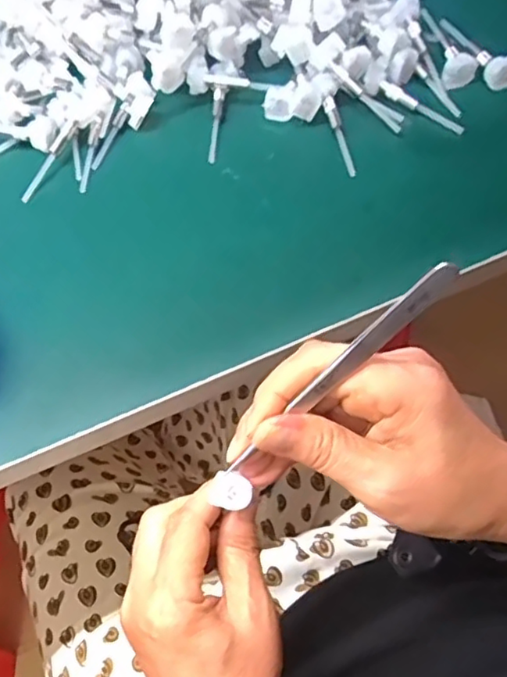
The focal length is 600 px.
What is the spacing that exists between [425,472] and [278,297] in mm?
136

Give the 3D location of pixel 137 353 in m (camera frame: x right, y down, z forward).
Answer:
(-0.063, 0.010, 0.324)

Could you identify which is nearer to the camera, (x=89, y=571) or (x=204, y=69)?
(x=204, y=69)

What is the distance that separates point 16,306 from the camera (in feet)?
1.116

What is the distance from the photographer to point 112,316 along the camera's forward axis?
1.112 ft

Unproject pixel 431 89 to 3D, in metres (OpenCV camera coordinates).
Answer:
(0.104, -0.142, 0.411)

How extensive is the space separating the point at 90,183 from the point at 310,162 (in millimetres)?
132

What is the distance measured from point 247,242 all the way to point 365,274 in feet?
0.227

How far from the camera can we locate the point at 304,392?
0.248m

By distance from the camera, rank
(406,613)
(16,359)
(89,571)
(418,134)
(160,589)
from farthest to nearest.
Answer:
1. (89,571)
2. (418,134)
3. (406,613)
4. (16,359)
5. (160,589)

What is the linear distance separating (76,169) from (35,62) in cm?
7.9

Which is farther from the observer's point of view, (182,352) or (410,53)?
(410,53)

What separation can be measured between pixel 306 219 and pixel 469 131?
0.113 metres

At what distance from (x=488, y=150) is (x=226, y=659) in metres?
0.322

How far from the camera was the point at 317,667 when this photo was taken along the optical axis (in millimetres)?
337

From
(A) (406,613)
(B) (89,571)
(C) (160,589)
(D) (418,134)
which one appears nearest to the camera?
(C) (160,589)

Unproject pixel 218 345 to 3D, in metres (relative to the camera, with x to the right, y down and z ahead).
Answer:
(-0.019, 0.006, 0.325)

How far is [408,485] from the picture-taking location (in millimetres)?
239

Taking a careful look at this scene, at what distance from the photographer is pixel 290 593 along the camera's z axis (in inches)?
17.81

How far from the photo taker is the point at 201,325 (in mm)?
332

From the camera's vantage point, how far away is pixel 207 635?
23.5 cm

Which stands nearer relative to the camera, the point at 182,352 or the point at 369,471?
the point at 369,471

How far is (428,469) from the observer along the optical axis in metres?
0.239
